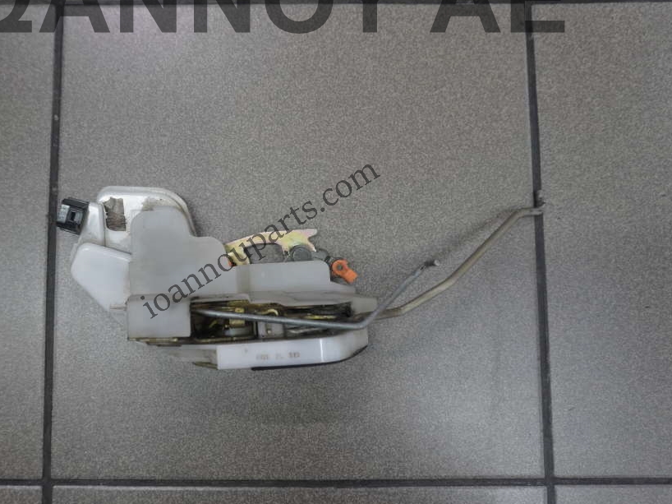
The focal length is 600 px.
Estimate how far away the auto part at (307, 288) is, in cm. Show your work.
Edges: (56, 211), (501, 235)
Real span ~ 28.8 cm
Apparent span = sqrt((501 - 56)**2 + (235 - 211)**2) = 446 px
Depth = focal length * real span / apparent span = 600 * 28.8 / 446 = 38.7 cm
